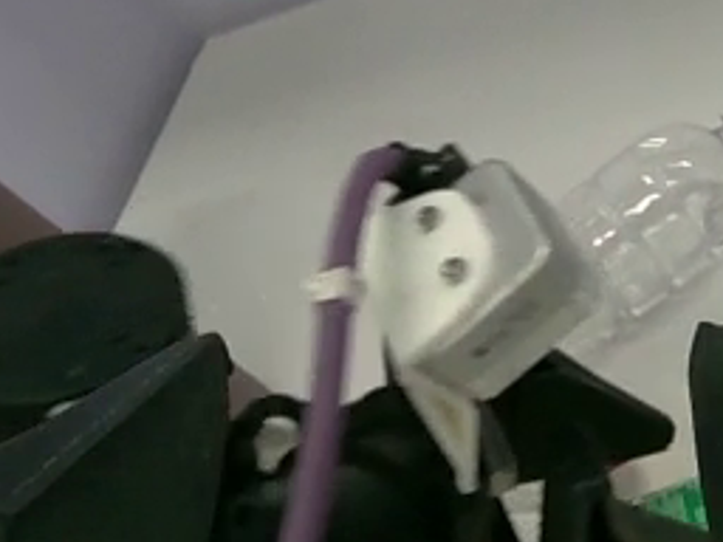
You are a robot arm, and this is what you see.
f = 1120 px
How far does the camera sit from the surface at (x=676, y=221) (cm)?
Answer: 52.0 cm
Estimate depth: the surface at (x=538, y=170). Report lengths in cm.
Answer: 64.5 cm
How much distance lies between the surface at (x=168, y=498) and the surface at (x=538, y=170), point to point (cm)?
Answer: 53.9 cm
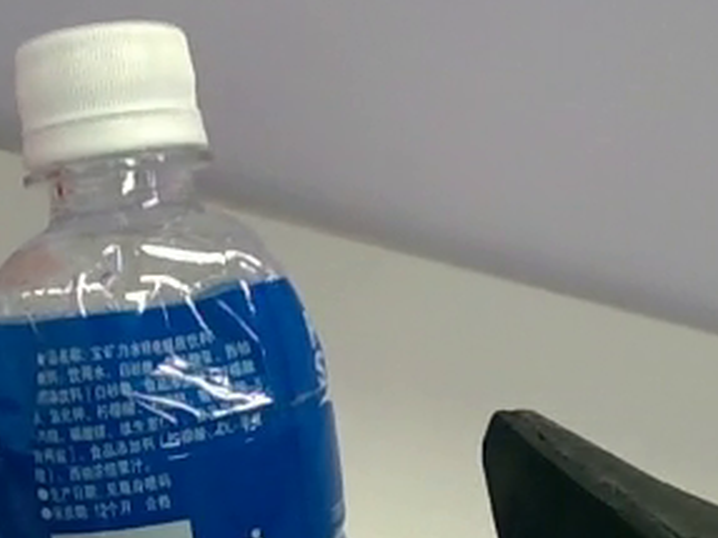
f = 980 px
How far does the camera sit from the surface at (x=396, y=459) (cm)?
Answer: 52.5 cm
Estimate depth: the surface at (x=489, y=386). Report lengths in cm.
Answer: 57.5 cm
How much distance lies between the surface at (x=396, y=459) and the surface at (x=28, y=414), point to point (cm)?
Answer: 41.2 cm
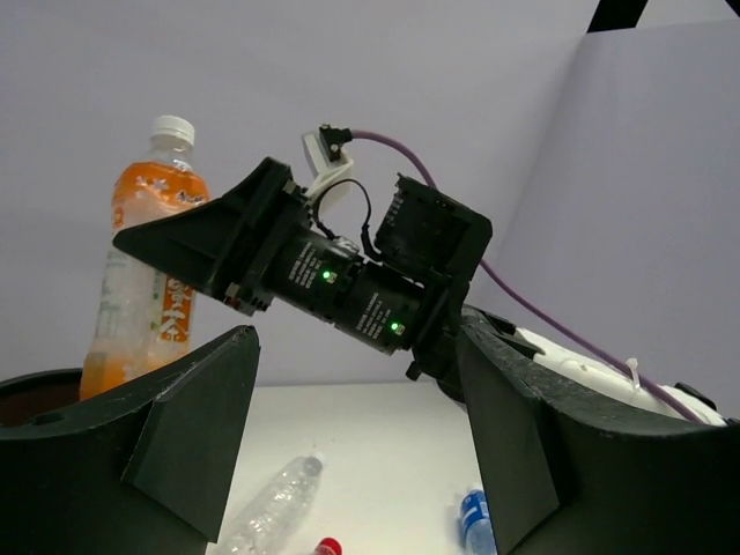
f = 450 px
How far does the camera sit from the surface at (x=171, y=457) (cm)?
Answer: 8.7 cm
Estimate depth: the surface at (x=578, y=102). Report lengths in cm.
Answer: 101.4 cm
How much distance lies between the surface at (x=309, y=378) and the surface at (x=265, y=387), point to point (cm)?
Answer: 11.1 cm
